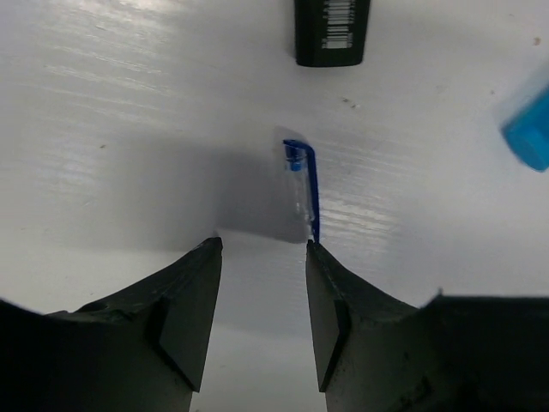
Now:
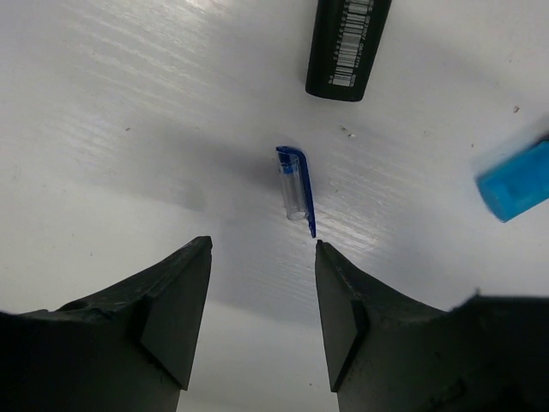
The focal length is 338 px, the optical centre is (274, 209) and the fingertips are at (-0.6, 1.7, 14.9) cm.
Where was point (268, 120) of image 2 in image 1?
[261, 107]
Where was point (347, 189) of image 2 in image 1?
[361, 167]
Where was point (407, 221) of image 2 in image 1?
[432, 192]
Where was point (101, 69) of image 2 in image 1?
[57, 83]
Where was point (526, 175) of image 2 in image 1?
out of view
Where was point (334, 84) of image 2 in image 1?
[328, 48]
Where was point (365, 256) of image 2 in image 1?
[391, 237]
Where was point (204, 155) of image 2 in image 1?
[194, 161]
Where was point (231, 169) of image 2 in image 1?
[227, 173]
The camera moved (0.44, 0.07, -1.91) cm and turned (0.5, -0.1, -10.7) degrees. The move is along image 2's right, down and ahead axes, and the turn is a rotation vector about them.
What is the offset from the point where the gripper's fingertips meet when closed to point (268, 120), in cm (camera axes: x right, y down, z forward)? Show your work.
Same point in image 1: (261, 107)
Lens distortion: small, but the shift is too small to rely on once the turn is undone
Depth by eye ≈ 14.6 cm
Right of the camera = (x − centre x) × depth ÷ focal length = (268 − 274) × 14.6 ÷ 338 = -0.3 cm
Down from the camera = (y − centre y) × depth ÷ focal length = (120 − 209) × 14.6 ÷ 338 = -3.8 cm
Offset = (right, down, depth) − fingertips = (-0.3, -3.8, 14.6) − (-0.6, 1.7, 14.9) = (0.3, -5.5, -0.3) cm
Between the fingers? no
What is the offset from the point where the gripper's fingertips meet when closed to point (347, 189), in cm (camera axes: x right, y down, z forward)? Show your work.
Same point in image 1: (361, 167)
Lens distortion: small
Without the rotation = (361, 167) rotated by (-0.5, 0.1, 10.7) degrees = (368, 187)
Parallax in x = 368 − 347 = 21 px
Pixels from centre = 368 − 274 = 94 px
Depth = (focal length × move right − pixels from centre × move ahead) ÷ parallax = (338 × 0.44 − 94 × (-1.91)) ÷ 21 = (148.72 − (-179.54)) ÷ 21 = 328.26 ÷ 21 = 15.6 cm
Right of the camera = (x − centre x) × depth ÷ focal length = (347 − 274) × 15.6 ÷ 338 = 3.4 cm
Down from the camera = (y − centre y) × depth ÷ focal length = (189 − 209) × 15.6 ÷ 338 = -0.9 cm
Offset = (right, down, depth) − fingertips = (3.4, -0.9, 15.6) − (-0.6, 1.7, 14.9) = (4.0, -2.6, 0.7) cm
Between the fingers? no
